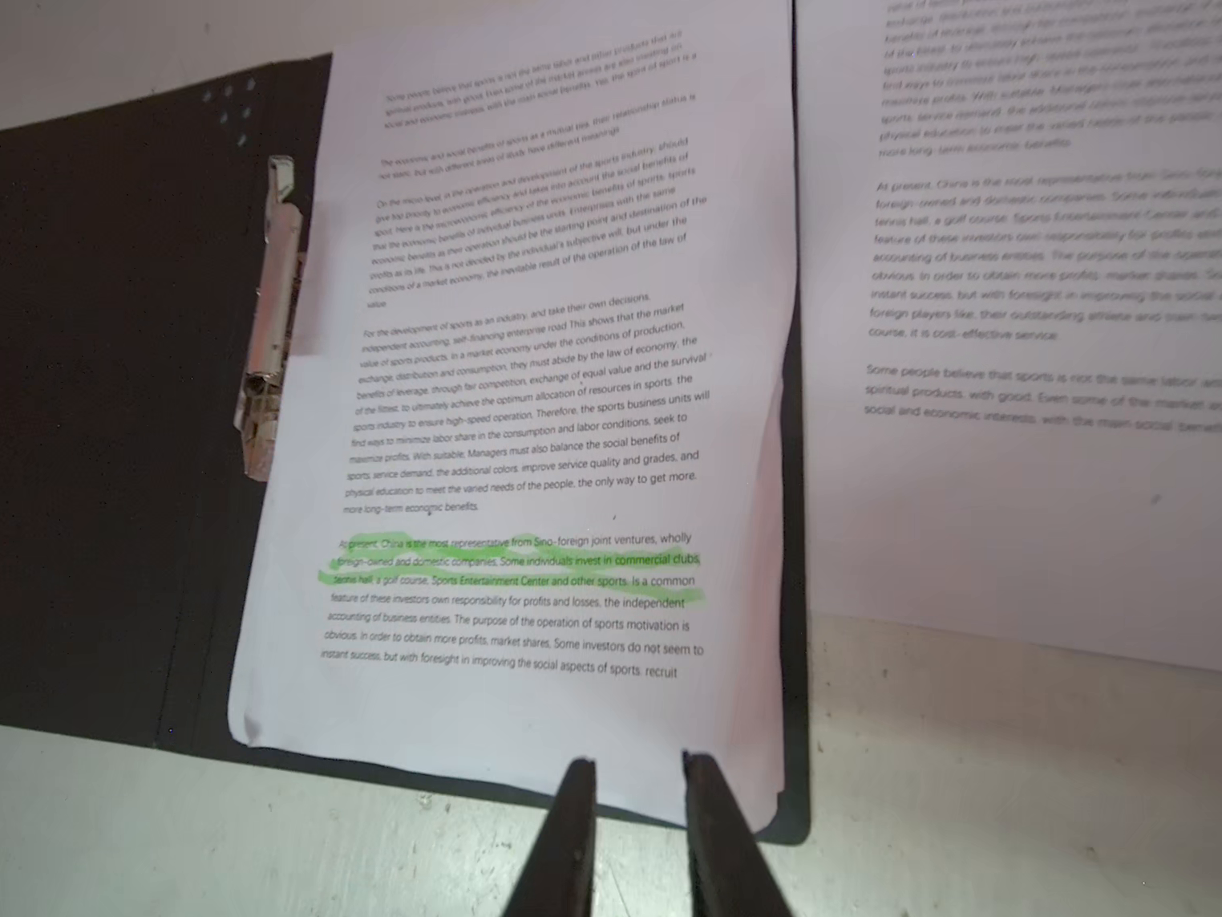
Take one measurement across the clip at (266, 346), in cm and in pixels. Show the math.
Physical size ≈ 13.9 cm
Edge pixels: (249, 476), (291, 158)
Size in the image = √((291 − 249)² + (476 − 158)²) = 321 px
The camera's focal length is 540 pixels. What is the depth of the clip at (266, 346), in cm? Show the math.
Distance = focal length × physical size ÷ size in the image = 540 × 13.9 ÷ 321 = 23.4 cm
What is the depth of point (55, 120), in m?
0.32
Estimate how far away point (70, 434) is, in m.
0.27
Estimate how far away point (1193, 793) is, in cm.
14.2
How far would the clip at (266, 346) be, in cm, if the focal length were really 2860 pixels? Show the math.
Distance = focal length × physical size ÷ size in the image = 2860 × 13.9 ÷ 321 = 123.8 cm
